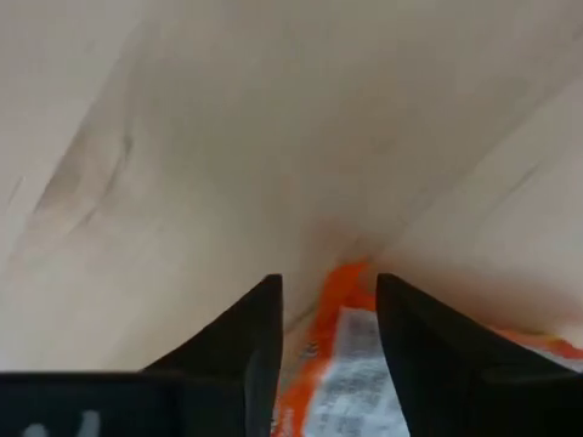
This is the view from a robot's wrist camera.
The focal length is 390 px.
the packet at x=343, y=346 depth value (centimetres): 12.1
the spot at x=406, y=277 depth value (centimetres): 13.0
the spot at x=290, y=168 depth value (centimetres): 11.2
